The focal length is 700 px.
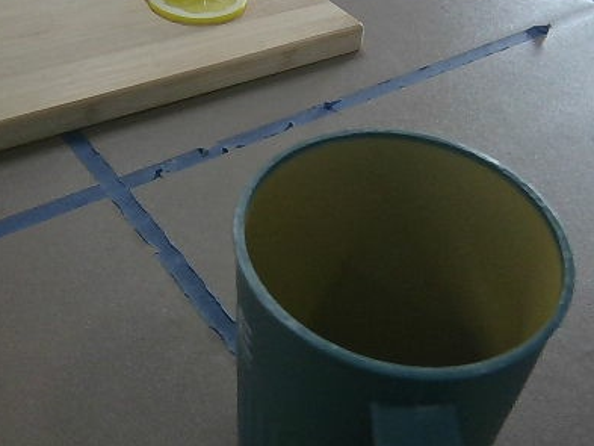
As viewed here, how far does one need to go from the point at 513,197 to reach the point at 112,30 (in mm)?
276

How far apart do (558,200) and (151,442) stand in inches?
8.59

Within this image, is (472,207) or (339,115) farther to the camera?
(339,115)

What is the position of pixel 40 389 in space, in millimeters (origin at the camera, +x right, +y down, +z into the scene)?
(-86, 55, 240)

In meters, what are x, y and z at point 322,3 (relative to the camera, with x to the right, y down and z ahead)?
(0.016, -0.138, 0.434)

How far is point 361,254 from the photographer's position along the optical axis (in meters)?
0.222

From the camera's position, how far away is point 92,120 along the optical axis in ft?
1.140

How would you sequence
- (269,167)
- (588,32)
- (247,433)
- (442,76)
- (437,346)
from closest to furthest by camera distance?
(269,167), (247,433), (437,346), (442,76), (588,32)

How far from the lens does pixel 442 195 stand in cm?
20.5

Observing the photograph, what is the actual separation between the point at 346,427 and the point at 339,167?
0.074 m

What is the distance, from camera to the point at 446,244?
0.211 metres

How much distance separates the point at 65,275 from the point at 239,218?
0.134 m

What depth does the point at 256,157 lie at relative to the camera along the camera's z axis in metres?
0.342

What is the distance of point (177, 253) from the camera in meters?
0.291

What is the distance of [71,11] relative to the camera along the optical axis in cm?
40.2

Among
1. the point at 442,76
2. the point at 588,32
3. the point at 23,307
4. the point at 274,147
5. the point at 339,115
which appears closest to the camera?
the point at 23,307

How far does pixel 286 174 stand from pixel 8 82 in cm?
21.5

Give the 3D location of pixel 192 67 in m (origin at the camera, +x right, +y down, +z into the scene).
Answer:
(-0.055, -0.082, 0.368)

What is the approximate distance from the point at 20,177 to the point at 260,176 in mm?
180

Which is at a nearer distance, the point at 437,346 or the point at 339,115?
the point at 437,346

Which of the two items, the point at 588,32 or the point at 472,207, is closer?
the point at 472,207

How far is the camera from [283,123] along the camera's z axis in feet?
1.197

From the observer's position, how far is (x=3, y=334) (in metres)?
0.255
